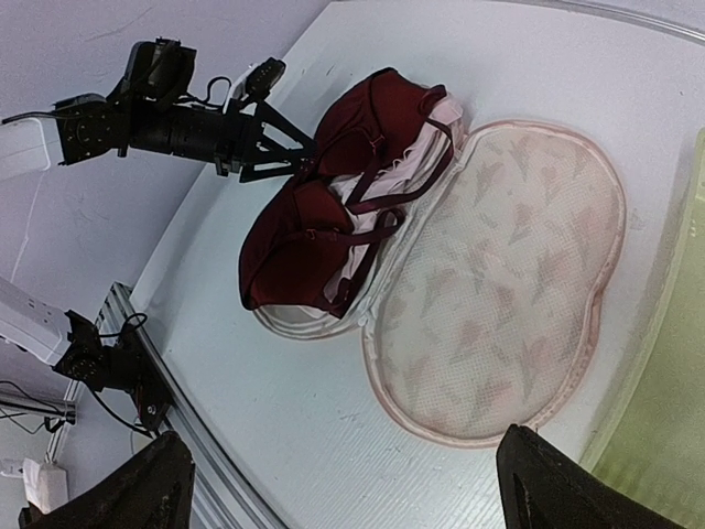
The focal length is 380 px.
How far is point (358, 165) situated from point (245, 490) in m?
0.38

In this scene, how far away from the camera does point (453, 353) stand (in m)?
0.31

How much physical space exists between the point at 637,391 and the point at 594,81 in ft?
1.03

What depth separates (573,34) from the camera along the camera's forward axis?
0.34 m

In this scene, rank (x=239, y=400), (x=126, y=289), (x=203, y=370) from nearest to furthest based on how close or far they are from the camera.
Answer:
(x=239, y=400) < (x=203, y=370) < (x=126, y=289)

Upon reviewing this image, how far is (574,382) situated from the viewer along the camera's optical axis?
0.25 meters

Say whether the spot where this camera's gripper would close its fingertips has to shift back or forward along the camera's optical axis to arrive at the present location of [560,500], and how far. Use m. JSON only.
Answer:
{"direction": "back", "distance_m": 0.030}

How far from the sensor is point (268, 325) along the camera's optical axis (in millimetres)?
375

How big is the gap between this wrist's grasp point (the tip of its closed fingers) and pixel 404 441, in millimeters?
241

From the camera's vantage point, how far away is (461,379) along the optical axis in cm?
29.9

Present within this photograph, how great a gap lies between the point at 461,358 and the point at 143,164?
56.2cm

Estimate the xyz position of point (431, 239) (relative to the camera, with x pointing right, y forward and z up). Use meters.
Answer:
(0.083, 0.356, 0.025)

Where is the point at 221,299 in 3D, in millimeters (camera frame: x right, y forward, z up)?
(-164, 485, -45)

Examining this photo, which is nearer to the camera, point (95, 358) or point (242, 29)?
point (95, 358)

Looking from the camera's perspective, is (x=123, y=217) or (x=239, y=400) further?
(x=123, y=217)

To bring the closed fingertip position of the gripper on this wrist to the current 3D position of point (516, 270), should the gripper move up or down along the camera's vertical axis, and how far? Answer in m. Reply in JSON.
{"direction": "up", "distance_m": 0.047}

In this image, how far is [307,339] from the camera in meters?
0.39

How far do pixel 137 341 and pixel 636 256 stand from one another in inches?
25.69

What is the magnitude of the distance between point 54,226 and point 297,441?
0.51 m

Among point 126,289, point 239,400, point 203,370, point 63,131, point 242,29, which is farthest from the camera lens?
point 126,289

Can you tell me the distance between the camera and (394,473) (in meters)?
0.30

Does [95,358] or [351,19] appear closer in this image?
[95,358]

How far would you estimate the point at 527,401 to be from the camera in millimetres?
265

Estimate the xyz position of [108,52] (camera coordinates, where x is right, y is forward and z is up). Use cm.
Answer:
(-35.5, 42.9, 32.0)

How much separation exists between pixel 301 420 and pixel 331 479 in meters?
0.07

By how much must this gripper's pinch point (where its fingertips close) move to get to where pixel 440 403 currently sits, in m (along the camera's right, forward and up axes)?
(0.080, 0.205, -0.066)

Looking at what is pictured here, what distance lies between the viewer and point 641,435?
20.5 cm
